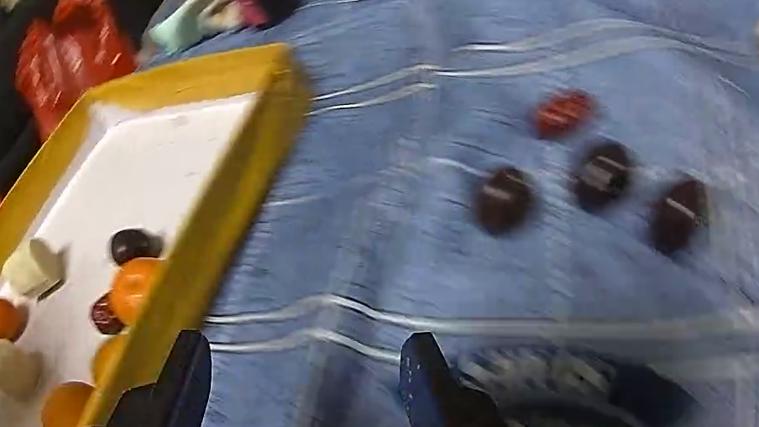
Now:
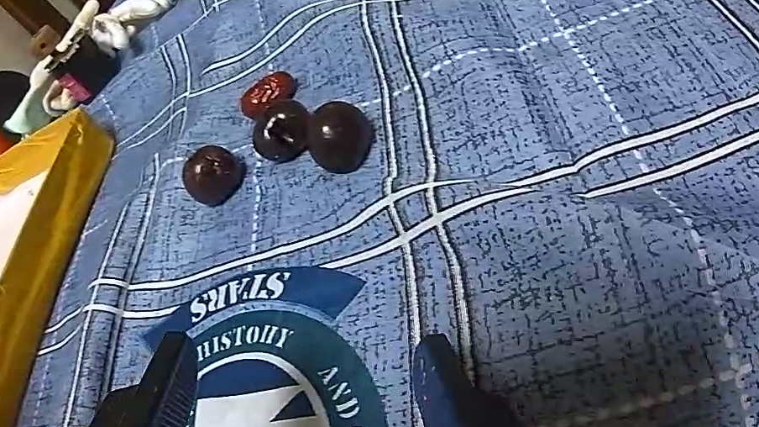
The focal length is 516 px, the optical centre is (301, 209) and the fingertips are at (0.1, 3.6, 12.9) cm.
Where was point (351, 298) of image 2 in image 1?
[688, 423]
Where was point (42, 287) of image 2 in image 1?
[215, 262]
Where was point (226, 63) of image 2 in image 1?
[492, 49]
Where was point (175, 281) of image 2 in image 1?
[439, 323]
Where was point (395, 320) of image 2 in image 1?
out of view
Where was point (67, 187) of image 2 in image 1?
[259, 141]
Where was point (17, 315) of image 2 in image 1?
[182, 297]
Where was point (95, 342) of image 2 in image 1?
[328, 385]
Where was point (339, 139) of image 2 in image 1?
[689, 218]
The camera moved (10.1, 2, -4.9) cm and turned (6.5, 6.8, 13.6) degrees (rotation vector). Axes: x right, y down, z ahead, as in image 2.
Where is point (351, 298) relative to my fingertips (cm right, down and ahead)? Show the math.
In image 1: (688, 423)
Lens distortion: too large to triangulate
Depth by eye ≈ 17.3 cm
Right of the camera = (x − centre x) × depth / focal length = (351 − 301) × 17.3 / 516 = 1.7 cm
Down from the camera = (y − centre y) × depth / focal length = (298 − 209) × 17.3 / 516 = 3.0 cm
From the fingertips = (right, down, depth) − fingertips = (1.7, 3.0, 17.3) − (0.1, 3.6, 12.9) = (1.6, -0.6, 4.4) cm
Is that point where the fingertips would close? no
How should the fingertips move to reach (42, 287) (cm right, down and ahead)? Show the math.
In image 1: (215, 262)
Lens distortion: too large to triangulate
Depth by eye ≈ 29.1 cm
Right of the camera ≈ -16.2 cm
Down from the camera ≈ 4.8 cm
From the fingertips = (right, down, depth) − fingertips = (-16.2, 4.8, 29.1) − (0.1, 3.6, 12.9) = (-16.3, 1.2, 16.2) cm
Is that point where the fingertips would close? no
